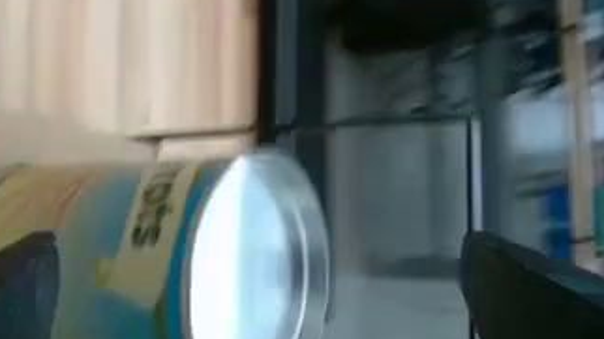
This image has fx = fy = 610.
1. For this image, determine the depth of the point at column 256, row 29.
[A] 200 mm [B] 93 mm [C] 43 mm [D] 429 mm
D
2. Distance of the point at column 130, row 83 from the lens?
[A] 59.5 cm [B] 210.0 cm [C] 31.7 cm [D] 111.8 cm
C
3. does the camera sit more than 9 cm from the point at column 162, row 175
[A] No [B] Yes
B
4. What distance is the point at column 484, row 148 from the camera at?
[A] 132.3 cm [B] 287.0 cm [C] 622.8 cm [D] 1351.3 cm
B
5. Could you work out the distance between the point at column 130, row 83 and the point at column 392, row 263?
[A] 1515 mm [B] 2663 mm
B
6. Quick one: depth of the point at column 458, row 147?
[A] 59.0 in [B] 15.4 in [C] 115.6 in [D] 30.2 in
C
